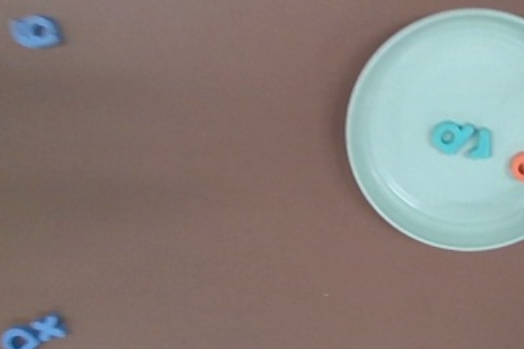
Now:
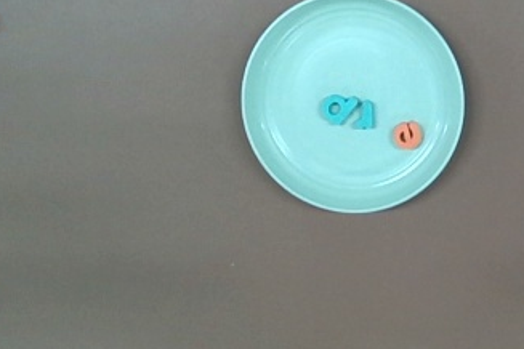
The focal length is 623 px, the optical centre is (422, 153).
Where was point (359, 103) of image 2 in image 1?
[475, 131]
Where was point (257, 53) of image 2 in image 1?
[365, 76]
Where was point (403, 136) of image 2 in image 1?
[521, 168]
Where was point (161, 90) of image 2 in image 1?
[251, 112]
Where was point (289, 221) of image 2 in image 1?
[390, 253]
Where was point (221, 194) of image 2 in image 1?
[317, 224]
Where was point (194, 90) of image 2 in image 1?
[289, 112]
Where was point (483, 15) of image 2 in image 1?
out of view
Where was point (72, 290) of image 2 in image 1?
[155, 318]
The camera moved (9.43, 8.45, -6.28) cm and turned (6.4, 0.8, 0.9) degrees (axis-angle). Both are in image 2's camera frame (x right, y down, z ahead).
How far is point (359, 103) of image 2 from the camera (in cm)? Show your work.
Match in image 1: (475, 131)
Lens distortion: small
Without the rotation = (475, 131) rotated by (-6.4, -0.8, -0.9) degrees = (467, 200)
Disparity in x = 467 − 359 = 108 px
Pixels from centre = 467 − 422 = 45 px
Depth = (focal length × move right − pixels from centre × move ahead) ÷ disparity = (623 × 9.43 − 45 × (-6.28)) ÷ 108 = (5874.89 − (-282.6)) ÷ 108 = 6157.49 ÷ 108 = 57.0 cm
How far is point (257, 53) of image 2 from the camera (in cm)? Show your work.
Match in image 1: (365, 76)
Lens distortion: small
Without the rotation = (365, 76) rotated by (-6.4, -0.8, -0.9) degrees = (356, 147)
Disparity in x = 356 − 257 = 99 px
Pixels from centre = 356 − 422 = -66 px
Depth = (focal length × move right − pixels from centre × move ahead) ÷ disparity = (623 × 9.43 − (-66) × (-6.28)) ÷ 99 = (5874.89 − 414.48) ÷ 99 = 5460.41 ÷ 99 = 55.2 cm
